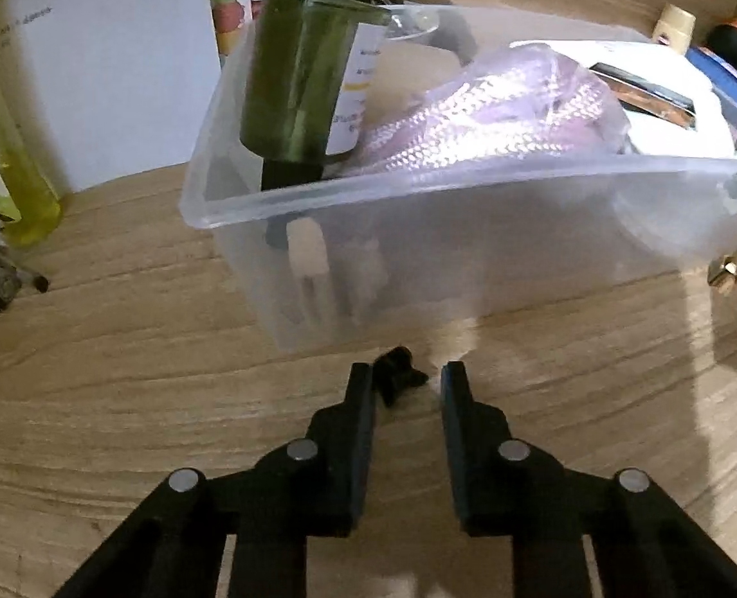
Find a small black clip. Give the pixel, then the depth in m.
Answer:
[400,365], 0.134 m

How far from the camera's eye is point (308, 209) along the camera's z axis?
0.268 ft

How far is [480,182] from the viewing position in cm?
8.3

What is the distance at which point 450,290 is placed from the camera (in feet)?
0.417

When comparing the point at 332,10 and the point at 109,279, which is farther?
the point at 109,279

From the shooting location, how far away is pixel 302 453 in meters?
0.080

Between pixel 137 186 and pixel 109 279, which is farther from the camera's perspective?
pixel 137 186

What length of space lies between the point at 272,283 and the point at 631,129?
123 millimetres

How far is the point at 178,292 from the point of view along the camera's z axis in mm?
157

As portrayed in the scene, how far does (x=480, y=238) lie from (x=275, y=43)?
8.1 centimetres

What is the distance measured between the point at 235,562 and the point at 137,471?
0.288 feet

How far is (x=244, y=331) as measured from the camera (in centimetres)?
14.6

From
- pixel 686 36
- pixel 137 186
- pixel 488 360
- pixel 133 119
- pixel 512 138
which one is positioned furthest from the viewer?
pixel 686 36

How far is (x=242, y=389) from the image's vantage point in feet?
0.434

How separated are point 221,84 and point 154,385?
111 millimetres

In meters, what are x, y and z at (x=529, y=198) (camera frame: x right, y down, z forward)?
(0.040, -0.025, 0.092)

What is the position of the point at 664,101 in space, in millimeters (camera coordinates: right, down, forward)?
(110, -74, 104)

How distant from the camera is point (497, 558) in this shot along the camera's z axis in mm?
97
